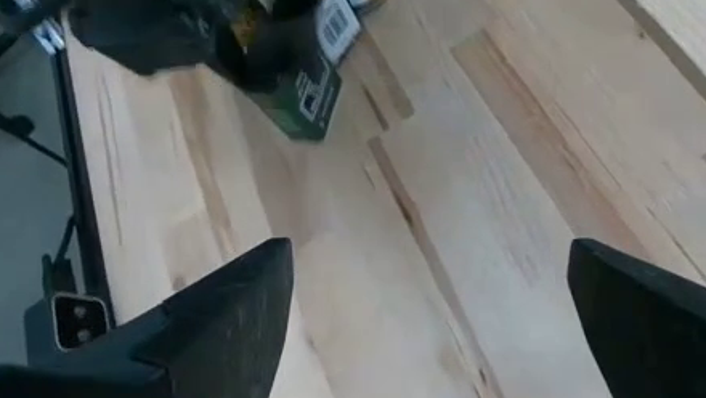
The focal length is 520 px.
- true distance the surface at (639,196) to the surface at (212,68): 27.0 cm
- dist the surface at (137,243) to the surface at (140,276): 2.9 cm
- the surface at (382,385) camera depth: 32.0 cm
